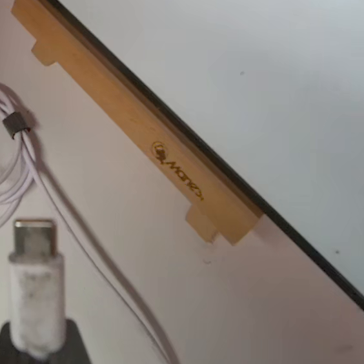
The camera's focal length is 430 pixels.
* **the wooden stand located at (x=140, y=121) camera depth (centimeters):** 25.0
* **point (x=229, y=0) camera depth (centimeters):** 22.3
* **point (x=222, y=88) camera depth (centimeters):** 24.2
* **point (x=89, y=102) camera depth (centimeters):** 31.1
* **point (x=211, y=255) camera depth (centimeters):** 29.5
